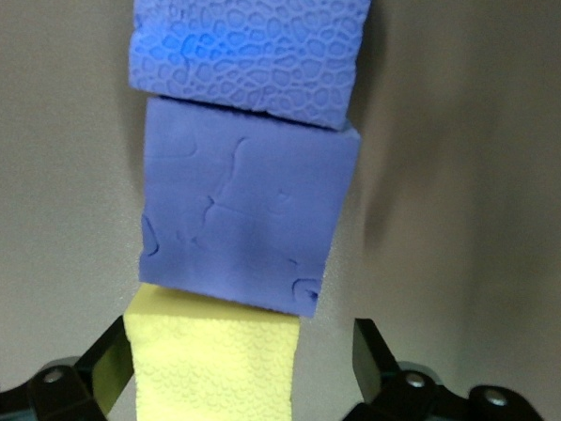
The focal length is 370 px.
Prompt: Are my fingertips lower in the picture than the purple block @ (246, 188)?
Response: Yes.

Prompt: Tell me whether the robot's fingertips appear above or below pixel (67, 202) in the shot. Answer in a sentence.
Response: The robot's fingertips appear below pixel (67, 202) in the shot.

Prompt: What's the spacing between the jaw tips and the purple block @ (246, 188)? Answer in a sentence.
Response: The straight-line distance between the gripper tips and the purple block @ (246, 188) is 0.088m.

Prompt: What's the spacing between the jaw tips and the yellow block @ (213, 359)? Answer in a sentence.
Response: The straight-line distance between the gripper tips and the yellow block @ (213, 359) is 0.040m.

